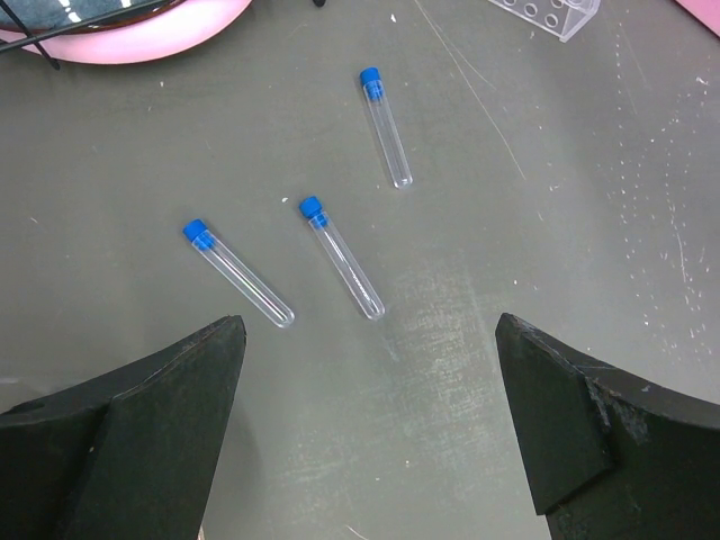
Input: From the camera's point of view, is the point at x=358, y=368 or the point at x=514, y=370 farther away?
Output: The point at x=358, y=368.
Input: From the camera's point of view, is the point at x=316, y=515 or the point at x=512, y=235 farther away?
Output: The point at x=512, y=235.
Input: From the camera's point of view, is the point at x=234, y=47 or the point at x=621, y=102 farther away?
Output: The point at x=621, y=102.
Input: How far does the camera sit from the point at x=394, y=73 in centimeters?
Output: ~31.2 centimeters.
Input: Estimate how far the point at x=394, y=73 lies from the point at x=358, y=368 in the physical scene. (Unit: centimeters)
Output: ~20.7 centimeters.
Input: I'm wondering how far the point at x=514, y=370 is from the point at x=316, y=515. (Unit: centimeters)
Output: ~19.1 centimeters.
